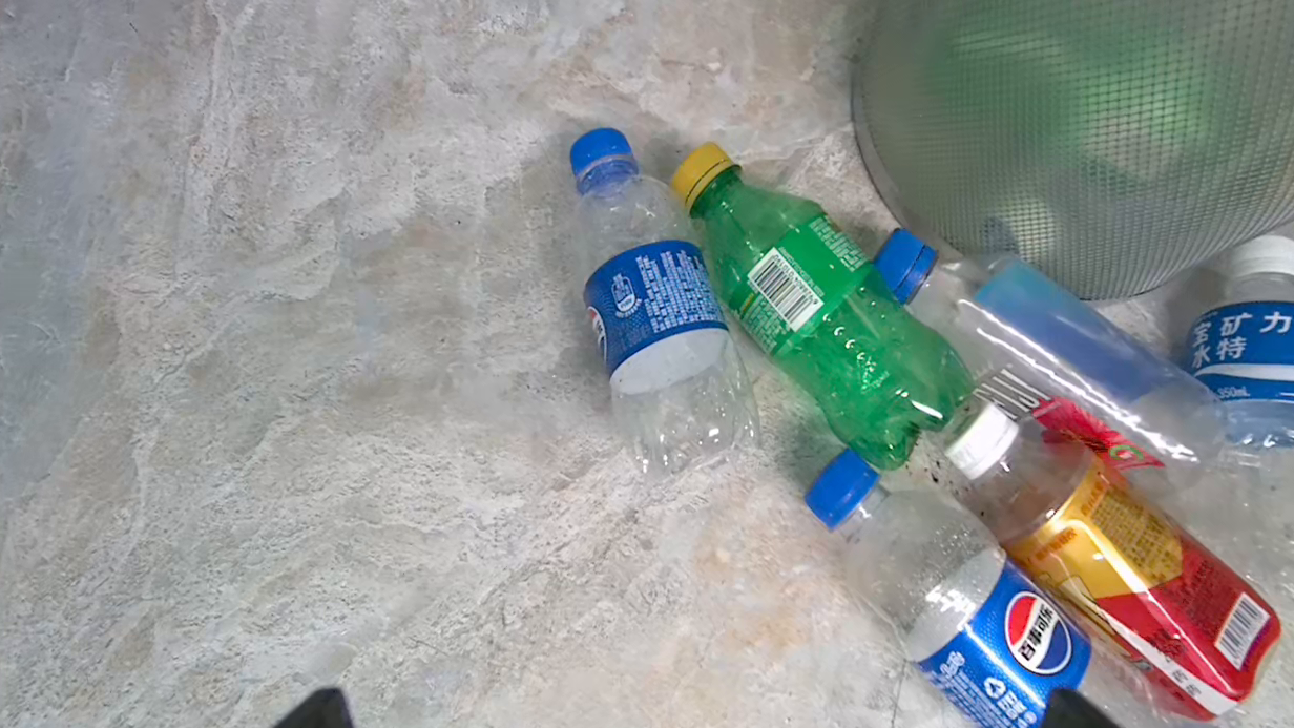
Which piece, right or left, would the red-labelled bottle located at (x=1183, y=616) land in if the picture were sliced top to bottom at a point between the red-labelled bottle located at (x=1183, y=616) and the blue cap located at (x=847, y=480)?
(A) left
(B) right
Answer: (B)
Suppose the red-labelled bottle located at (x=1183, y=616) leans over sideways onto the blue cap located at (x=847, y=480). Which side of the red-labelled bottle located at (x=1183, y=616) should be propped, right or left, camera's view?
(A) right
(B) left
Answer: (B)
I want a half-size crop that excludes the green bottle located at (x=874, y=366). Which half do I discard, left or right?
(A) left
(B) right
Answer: (B)
